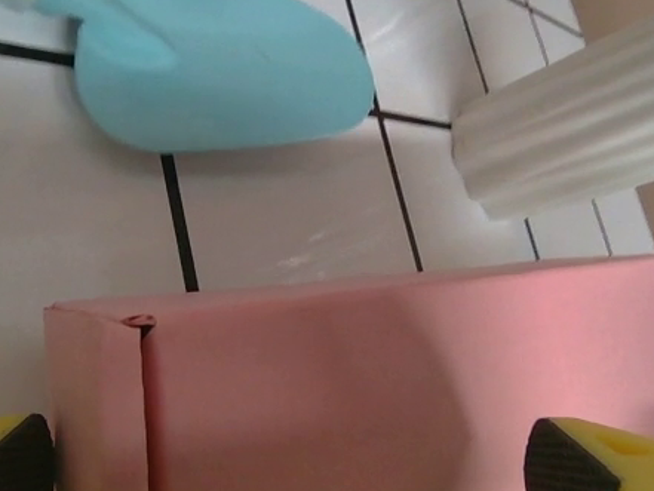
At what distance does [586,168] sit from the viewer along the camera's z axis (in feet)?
0.759

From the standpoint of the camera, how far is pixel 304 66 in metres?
0.174

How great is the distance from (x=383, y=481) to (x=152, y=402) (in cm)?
4.3

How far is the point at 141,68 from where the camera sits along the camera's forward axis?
0.475 ft

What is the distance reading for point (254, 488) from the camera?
0.082m

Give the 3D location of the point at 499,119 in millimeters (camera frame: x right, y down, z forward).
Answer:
(72, -53, 250)

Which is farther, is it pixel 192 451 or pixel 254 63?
pixel 254 63

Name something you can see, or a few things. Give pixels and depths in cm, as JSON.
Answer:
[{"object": "box", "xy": [404, 436], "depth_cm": 10.0}]

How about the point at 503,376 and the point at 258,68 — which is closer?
the point at 503,376

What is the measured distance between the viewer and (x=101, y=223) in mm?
133

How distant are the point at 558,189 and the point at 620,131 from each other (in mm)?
34

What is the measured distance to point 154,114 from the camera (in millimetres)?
146

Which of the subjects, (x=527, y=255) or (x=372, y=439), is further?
(x=527, y=255)

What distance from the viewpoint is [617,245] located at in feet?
1.241

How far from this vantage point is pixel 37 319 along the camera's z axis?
4.60 inches

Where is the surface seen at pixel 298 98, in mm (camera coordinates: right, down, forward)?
(-8, -43, 170)

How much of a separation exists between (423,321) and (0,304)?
0.270 ft
